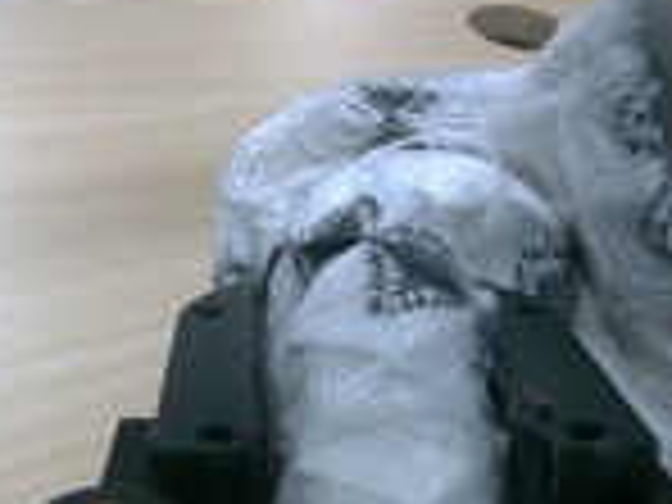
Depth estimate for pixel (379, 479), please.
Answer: around 79 mm
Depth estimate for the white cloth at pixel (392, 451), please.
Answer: around 80 mm
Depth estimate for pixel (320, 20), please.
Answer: around 467 mm
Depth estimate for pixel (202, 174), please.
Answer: around 354 mm
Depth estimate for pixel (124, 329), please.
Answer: around 286 mm
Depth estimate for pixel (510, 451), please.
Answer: around 82 mm
